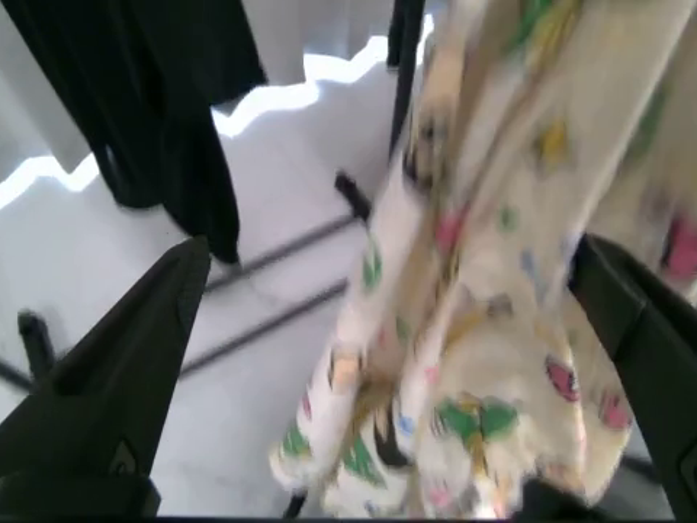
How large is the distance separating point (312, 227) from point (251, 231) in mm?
133

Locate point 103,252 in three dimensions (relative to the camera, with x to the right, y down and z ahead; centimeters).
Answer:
(-50.7, -1.9, 97.6)

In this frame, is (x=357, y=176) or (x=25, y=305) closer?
(x=25, y=305)

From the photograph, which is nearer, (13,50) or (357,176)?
(13,50)

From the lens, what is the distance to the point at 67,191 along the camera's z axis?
3.396ft

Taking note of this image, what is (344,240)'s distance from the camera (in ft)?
3.418

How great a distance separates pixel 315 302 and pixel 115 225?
462 mm

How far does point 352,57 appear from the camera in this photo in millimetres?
1267

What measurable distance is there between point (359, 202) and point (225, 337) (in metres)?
0.409

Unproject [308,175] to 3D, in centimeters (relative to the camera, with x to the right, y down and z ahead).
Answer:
(-9.5, -20.4, 112.1)

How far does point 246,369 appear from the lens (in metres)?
0.881

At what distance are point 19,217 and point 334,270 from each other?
67.9 centimetres

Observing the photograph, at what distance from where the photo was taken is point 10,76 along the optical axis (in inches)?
35.23

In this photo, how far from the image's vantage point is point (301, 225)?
41.40 inches

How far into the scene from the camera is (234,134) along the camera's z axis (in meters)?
1.169

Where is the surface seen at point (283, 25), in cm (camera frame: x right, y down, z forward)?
(-15.4, -55.9, 111.6)

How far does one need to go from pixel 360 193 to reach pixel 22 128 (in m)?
0.724

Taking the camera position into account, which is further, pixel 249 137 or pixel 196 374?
pixel 249 137

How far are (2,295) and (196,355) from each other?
0.406 m

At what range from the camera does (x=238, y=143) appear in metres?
1.147

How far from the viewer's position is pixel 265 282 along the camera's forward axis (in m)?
0.976
